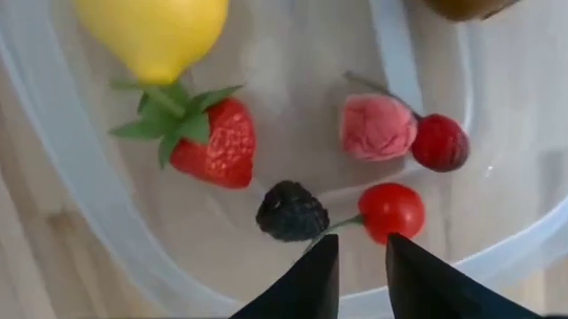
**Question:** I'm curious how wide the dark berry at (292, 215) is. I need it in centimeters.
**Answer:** It's about 2.6 centimeters across.

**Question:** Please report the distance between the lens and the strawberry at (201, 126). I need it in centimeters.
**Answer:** Approximately 12.7 centimeters.

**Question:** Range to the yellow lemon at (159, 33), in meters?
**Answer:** Roughly 0.099 meters from the viewpoint.

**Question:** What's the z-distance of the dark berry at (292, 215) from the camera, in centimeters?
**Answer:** 13.6 centimeters.

